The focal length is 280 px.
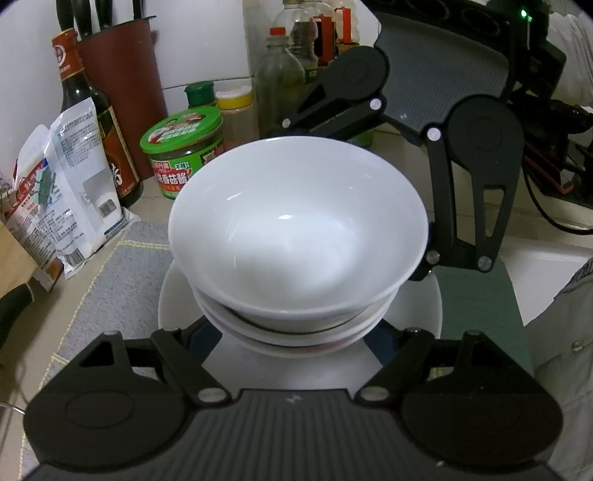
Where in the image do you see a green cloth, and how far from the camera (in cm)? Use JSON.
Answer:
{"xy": [478, 311], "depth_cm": 18.9}

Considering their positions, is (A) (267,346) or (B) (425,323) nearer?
(A) (267,346)

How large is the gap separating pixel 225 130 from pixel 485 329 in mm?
358

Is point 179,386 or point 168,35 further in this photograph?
point 168,35

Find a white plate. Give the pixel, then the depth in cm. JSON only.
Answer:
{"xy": [423, 311], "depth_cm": 16.1}

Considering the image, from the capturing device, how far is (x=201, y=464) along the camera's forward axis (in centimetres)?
3.7

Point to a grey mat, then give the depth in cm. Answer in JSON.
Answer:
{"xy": [111, 281], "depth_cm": 22.8}

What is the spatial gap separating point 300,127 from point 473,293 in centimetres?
19.7

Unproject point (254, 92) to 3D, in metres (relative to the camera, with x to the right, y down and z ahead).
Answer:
(-0.053, -0.213, 0.330)

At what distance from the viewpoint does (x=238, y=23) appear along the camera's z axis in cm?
26.7

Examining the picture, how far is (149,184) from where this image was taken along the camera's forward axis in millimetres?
339

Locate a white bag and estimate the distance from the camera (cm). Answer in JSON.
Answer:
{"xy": [70, 207], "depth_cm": 21.3}

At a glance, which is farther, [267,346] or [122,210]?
[122,210]

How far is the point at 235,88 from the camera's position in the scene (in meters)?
0.312

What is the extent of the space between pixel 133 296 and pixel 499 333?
31.7cm

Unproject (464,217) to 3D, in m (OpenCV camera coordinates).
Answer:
(0.193, -0.035, 0.267)

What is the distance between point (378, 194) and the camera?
0.135 m

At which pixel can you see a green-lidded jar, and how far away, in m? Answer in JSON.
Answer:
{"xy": [185, 152], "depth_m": 0.265}

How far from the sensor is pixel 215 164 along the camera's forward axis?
13.3 centimetres

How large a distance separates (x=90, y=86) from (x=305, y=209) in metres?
0.286

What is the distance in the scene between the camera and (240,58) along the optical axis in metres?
0.307

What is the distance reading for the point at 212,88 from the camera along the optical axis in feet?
1.028
